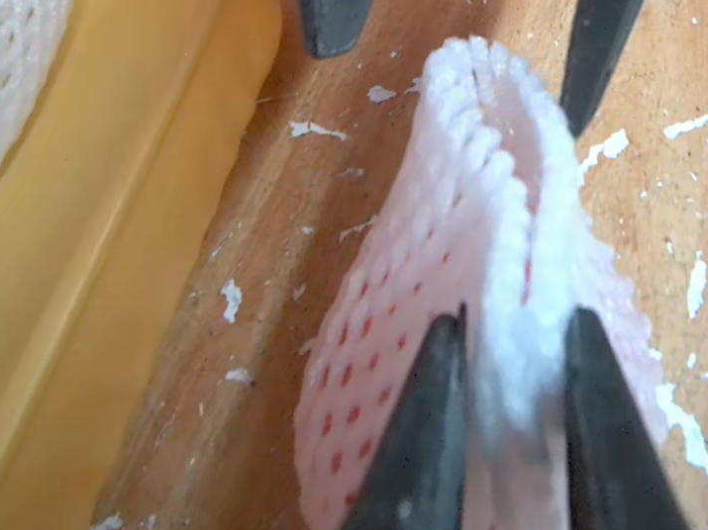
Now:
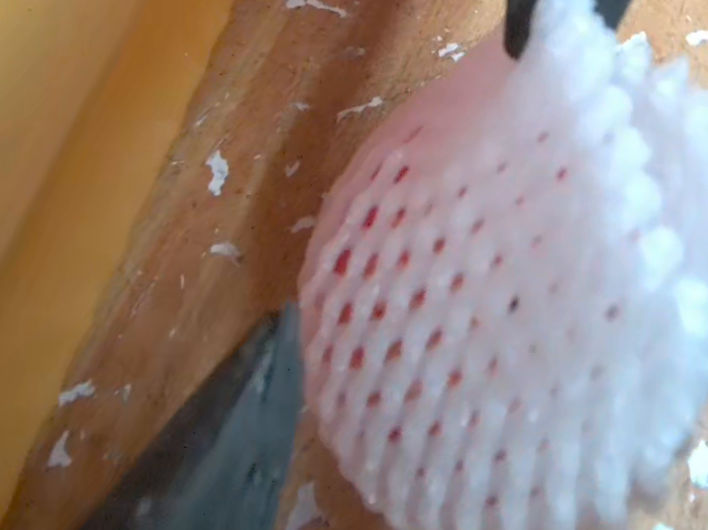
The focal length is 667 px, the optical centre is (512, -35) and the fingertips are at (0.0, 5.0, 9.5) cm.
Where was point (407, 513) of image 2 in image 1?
out of view
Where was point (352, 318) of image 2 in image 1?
[332, 427]
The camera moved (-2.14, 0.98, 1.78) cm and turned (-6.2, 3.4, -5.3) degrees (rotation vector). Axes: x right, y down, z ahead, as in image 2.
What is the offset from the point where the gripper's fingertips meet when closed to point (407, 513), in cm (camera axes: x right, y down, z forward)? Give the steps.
Match in image 1: out of view, so can't triangulate
Estimated depth ≈ 9.1 cm
Right of the camera ≈ -1.4 cm
Down from the camera ≈ 7.0 cm
From the fingertips = (right, down, depth) - fingertips = (-1.4, 7.0, 9.1) - (0.0, 5.0, 9.5) = (-1.4, 2.0, -0.4) cm
Between the fingers? maybe
